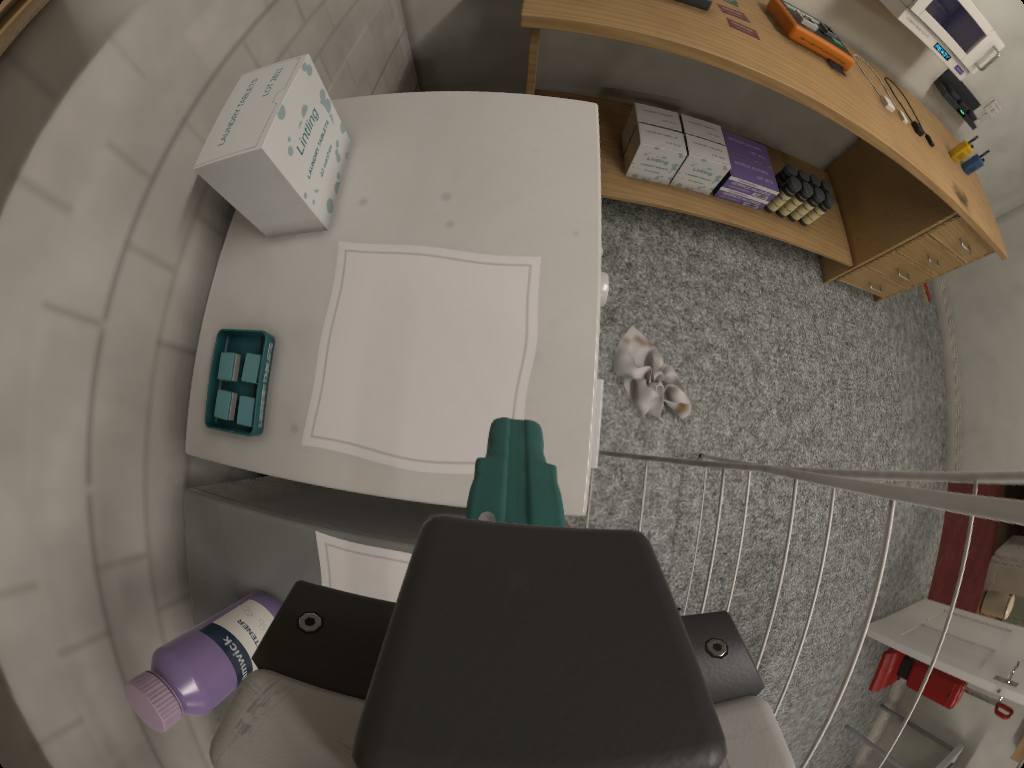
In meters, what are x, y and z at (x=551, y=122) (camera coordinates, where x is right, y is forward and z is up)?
(0.058, 0.472, 0.384)

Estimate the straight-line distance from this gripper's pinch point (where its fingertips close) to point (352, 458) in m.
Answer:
0.309

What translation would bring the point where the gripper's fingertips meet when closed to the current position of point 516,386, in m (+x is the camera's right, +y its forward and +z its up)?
(0.004, 0.254, 0.020)

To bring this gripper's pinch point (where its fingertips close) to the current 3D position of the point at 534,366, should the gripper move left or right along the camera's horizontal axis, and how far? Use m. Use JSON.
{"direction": "right", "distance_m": 0.024}

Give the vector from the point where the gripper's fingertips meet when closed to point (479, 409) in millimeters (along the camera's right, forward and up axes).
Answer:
(-37, 250, -5)

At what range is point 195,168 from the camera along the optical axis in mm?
262

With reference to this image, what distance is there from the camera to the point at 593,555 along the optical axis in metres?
0.043

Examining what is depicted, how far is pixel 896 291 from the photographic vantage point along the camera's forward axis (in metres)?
1.192

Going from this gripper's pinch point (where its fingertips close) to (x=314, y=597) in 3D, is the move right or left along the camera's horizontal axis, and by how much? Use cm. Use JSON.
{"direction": "left", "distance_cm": 3.5}

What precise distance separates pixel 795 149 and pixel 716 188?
720 millimetres

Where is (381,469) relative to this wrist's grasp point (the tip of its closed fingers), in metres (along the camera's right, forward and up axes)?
(-0.148, 0.240, -0.073)

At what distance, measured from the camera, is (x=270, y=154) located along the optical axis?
0.918ft

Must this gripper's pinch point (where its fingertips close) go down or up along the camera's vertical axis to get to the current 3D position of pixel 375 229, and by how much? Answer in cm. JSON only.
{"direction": "up", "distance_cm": 22.0}

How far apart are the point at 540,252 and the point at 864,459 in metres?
1.934

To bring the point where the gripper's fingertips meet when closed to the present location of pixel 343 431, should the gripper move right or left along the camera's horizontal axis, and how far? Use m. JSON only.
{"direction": "left", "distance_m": 0.195}

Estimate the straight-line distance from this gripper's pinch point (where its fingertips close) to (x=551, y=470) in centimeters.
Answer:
4.5

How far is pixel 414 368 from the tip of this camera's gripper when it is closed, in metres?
0.280

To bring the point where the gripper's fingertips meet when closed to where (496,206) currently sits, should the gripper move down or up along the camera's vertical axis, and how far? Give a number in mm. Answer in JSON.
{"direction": "up", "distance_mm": 247}

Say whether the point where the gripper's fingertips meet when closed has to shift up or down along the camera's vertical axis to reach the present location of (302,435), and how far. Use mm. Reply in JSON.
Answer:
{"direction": "down", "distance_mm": 39}

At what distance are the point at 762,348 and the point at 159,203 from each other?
1794 millimetres
